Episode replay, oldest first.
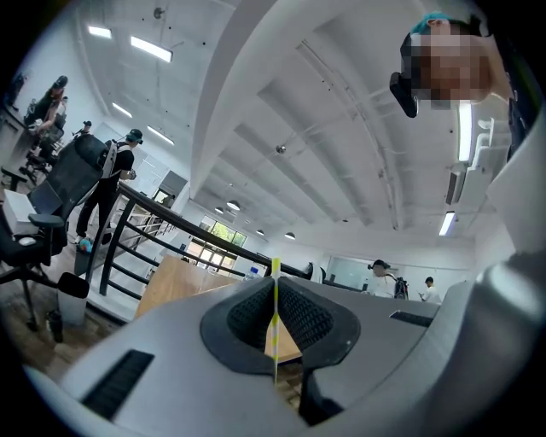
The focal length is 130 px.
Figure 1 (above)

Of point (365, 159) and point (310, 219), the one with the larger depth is point (310, 219).
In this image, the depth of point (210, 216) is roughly 24.7 ft.
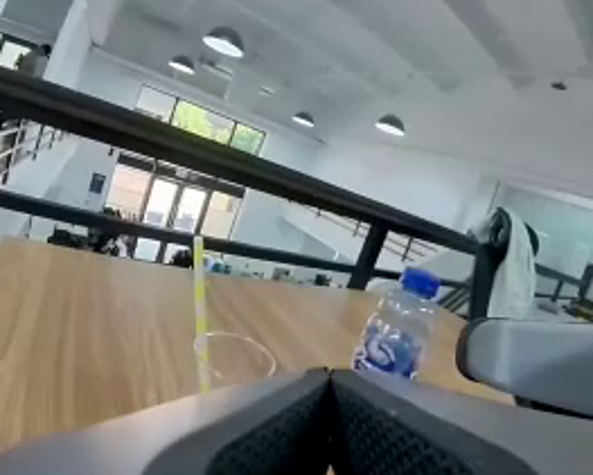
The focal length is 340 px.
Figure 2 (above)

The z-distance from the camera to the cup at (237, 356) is 1.6 ft.
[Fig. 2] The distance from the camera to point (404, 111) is 22.4 ft.
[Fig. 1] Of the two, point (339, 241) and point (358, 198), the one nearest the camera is point (358, 198).
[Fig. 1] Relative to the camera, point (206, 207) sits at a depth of 24.2 ft.
